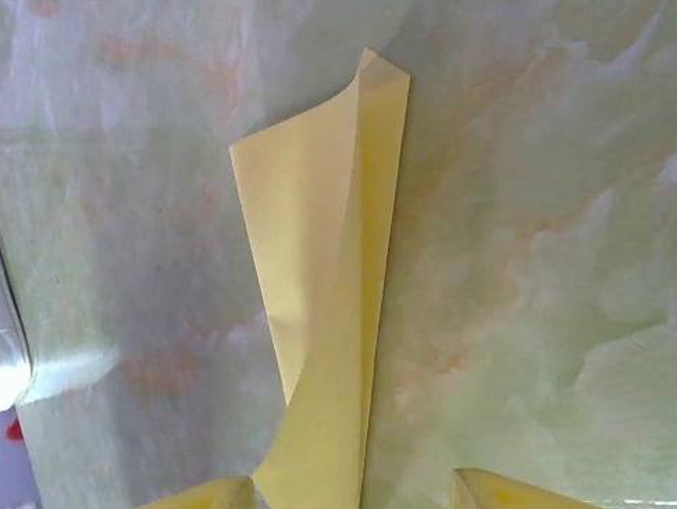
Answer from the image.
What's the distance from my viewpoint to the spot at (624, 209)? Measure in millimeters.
about 111 millimeters
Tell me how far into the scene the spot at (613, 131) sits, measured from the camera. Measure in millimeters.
about 111 millimeters
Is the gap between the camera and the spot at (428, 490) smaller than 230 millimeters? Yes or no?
yes
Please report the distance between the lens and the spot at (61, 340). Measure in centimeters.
about 42.8 centimeters
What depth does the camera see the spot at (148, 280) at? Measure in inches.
about 11.3 inches
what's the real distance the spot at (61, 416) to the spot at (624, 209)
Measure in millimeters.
about 498 millimeters
